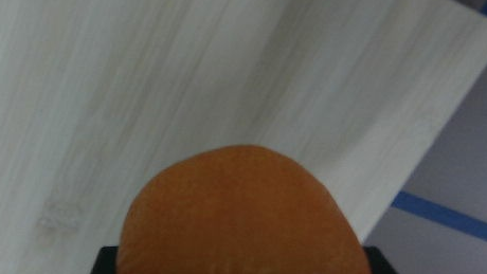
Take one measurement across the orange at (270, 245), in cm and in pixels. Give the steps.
Actual size: about 6.6 cm
Edge pixels: (119, 245), (361, 245)
Apparent size = 361 - 119 = 242 px
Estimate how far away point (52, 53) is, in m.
0.198
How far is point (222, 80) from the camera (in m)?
0.206
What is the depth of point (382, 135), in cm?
21.9
